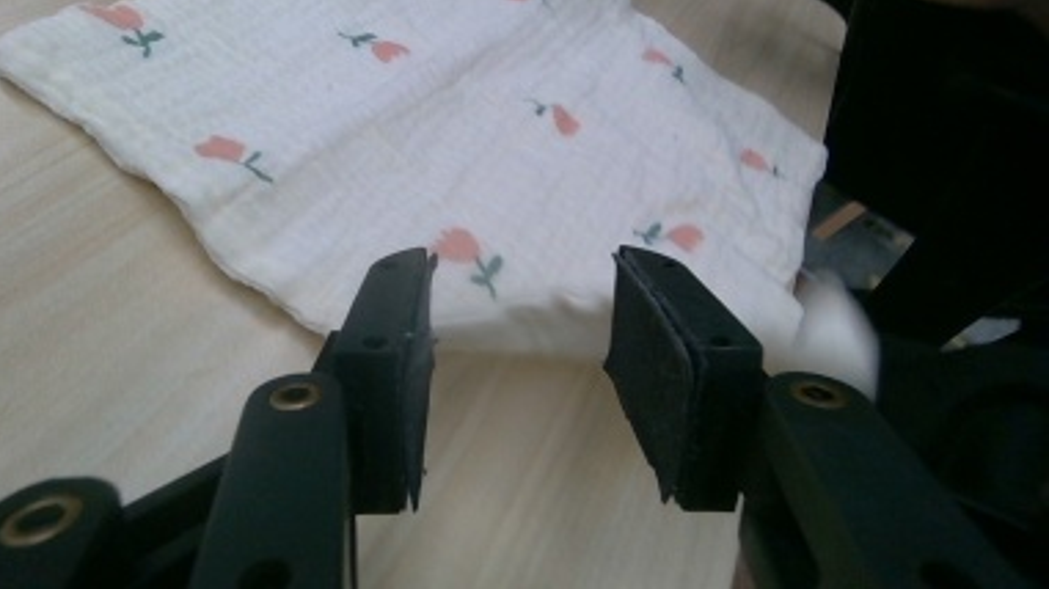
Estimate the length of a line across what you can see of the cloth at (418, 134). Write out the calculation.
True size: about 32.9 cm
Opposite edges: (49, 108), (821, 163)
Size in the image = sqrt((821 - 49)^2 + (163 - 108)^2) = 774 px
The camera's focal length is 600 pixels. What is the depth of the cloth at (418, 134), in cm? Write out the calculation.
Depth = focal length * true size / size in the image = 600 * 32.9 / 774 = 25.5 cm
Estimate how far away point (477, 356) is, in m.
0.182
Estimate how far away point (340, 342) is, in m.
0.075
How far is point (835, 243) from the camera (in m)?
1.447
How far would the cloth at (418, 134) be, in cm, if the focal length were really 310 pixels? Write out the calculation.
Depth = focal length * true size / size in the image = 310 * 32.9 / 774 = 13.2 cm
